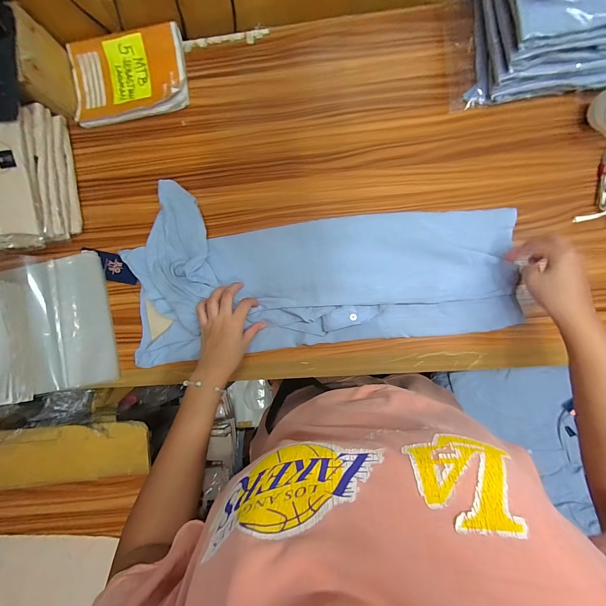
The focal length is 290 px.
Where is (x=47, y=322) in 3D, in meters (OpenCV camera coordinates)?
(-0.445, 0.034, 0.509)

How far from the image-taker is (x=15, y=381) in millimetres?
497

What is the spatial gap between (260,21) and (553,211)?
59.4 centimetres

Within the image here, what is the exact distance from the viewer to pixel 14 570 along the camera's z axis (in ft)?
1.78

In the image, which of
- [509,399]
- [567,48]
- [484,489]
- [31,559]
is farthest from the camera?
[509,399]

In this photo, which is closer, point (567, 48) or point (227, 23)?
point (567, 48)

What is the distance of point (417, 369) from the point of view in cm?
49.3

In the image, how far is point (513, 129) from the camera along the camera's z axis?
0.46 metres

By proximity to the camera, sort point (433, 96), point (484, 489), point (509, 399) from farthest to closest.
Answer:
point (509, 399)
point (433, 96)
point (484, 489)

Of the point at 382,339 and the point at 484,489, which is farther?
the point at 382,339

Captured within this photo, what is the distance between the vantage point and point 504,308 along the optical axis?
0.45 m

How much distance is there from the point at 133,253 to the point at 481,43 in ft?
2.19

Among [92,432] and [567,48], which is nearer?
[567,48]

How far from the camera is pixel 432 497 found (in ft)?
0.62

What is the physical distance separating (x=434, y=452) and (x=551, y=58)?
54.0cm

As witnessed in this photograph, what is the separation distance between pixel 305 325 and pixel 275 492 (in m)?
0.30

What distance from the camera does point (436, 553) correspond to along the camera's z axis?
162 mm

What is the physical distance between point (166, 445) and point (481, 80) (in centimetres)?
71.1

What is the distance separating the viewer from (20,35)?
0.44 meters

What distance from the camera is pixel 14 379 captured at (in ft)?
1.62

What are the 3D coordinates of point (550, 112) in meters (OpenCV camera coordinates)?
(0.390, -0.300, 0.459)

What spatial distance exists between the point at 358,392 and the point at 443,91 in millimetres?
500

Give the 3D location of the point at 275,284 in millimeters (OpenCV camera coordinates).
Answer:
(-44, -30, 473)
